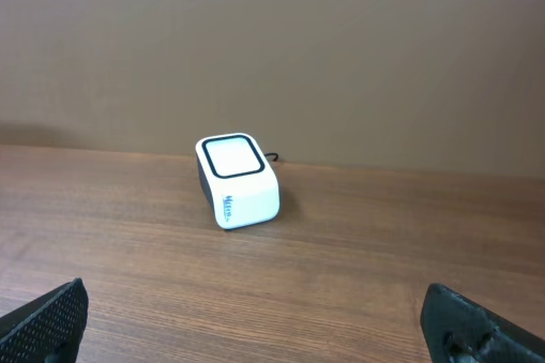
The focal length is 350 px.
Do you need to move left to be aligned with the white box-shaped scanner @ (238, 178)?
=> yes
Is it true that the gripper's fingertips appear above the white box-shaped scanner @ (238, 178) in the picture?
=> No.
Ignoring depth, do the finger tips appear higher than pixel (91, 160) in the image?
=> No.
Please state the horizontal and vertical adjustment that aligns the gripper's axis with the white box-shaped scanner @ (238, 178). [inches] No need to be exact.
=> Go 1in to the left and 5in down.
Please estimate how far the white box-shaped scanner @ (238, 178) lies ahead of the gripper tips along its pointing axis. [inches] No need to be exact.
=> 13in ahead.
